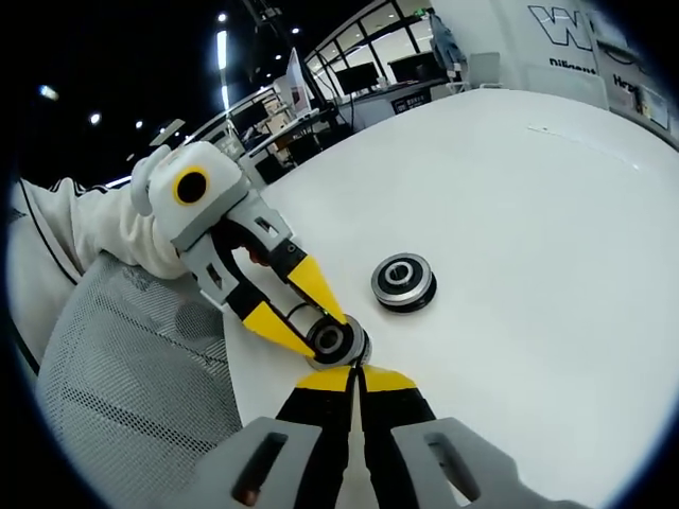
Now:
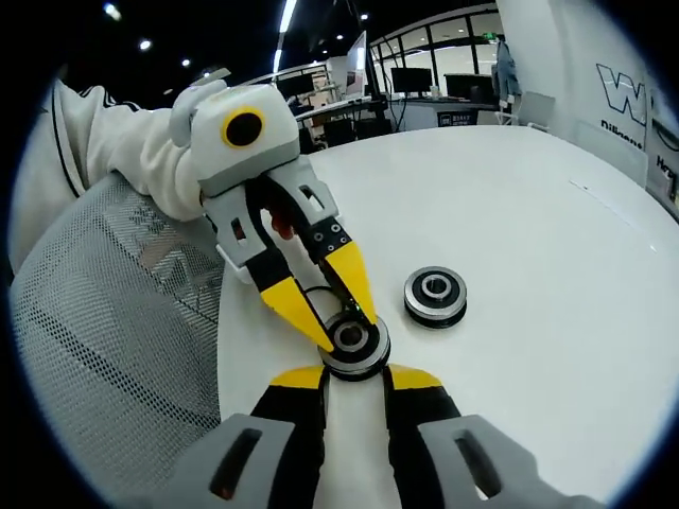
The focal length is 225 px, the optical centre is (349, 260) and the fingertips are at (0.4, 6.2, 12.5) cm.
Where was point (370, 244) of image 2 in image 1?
[338, 250]
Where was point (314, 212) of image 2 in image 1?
[271, 239]
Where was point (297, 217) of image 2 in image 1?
[258, 248]
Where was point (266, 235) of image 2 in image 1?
[238, 271]
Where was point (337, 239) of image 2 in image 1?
[295, 257]
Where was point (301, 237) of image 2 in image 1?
[268, 263]
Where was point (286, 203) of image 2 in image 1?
[248, 237]
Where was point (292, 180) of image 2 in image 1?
[247, 216]
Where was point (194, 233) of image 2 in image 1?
[186, 287]
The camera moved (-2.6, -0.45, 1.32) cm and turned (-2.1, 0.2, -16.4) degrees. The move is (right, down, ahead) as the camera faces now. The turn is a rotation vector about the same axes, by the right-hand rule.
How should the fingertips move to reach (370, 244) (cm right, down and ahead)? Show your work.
Same point in image 1: (338, 250)
Lens distortion: small
With the camera's turn undone = (338, 250) rotated by (2.1, -0.2, 16.4) degrees = (342, 239)
Disparity in x = 342 − 370 = -28 px
Pixels from centre = 342 − 349 = -7 px
Depth = (focal length × move right − pixels from centre × move ahead) ÷ disparity = (225 × (-2.6) − (-7) × 1.32) ÷ (-28) = (-585 − (-9.24)) ÷ (-28) = -575.76 ÷ (-28) = 20.6 cm
Right of the camera = (x − centre x) × depth ÷ focal length = (370 − 349) × 20.6 ÷ 225 = 1.9 cm
Down from the camera = (y − centre y) × depth ÷ focal length = (244 − 260) × 20.6 ÷ 225 = -1.5 cm
Offset = (right, down, depth) − fingertips = (1.9, -1.5, 20.6) − (0.4, 6.2, 12.5) = (1.5, -7.7, 8.1) cm
Between the fingers? no
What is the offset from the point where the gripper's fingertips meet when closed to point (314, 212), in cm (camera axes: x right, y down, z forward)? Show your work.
Same point in image 1: (271, 239)
Lens distortion: too large to triangulate
Depth by eye ≈ 13.6 cm
Right of the camera = (x − centre x) × depth ÷ focal length = (314 − 349) × 13.6 ÷ 225 = -2.1 cm
Down from the camera = (y − centre y) × depth ÷ focal length = (212 − 260) × 13.6 ÷ 225 = -2.9 cm
Offset = (right, down, depth) − fingertips = (-2.1, -2.9, 13.6) − (0.4, 6.2, 12.5) = (-2.5, -9.1, 1.1) cm
Between the fingers? no
